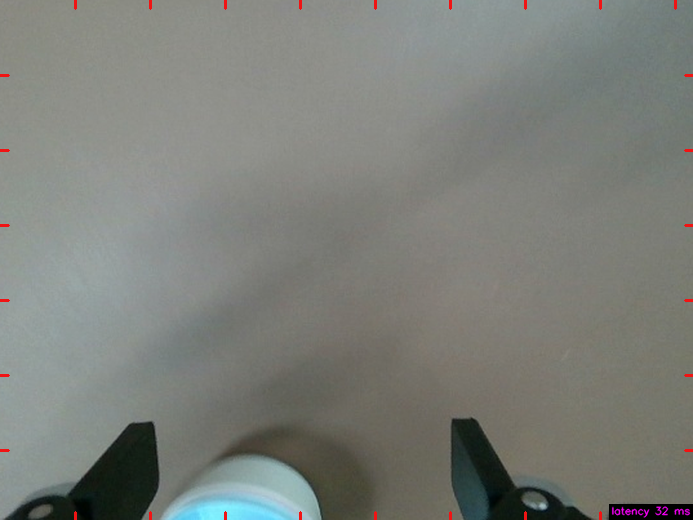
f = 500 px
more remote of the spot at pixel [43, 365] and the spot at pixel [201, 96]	the spot at pixel [43, 365]
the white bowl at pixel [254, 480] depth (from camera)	32.7 centimetres
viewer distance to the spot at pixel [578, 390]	33.8 centimetres
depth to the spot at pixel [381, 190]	30.4 centimetres
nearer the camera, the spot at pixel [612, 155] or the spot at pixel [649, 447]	the spot at pixel [612, 155]
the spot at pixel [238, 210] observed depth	31.3 centimetres
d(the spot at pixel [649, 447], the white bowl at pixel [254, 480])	27.0 centimetres
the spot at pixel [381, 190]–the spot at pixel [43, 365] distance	27.0 centimetres
